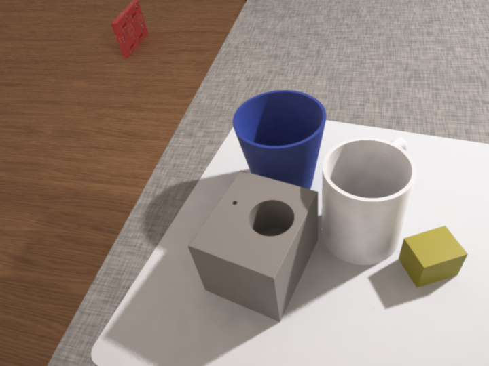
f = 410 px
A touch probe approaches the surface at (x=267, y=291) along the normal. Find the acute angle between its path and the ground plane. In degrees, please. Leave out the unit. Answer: 0
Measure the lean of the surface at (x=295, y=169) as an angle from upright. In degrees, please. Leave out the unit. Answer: 8
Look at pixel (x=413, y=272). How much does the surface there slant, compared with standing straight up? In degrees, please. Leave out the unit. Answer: 0
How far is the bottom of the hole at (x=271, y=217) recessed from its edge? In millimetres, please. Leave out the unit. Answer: 39
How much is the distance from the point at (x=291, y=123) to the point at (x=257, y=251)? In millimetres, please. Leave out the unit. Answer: 171
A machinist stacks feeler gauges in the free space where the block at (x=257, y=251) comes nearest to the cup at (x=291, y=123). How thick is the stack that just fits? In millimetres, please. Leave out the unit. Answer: 18
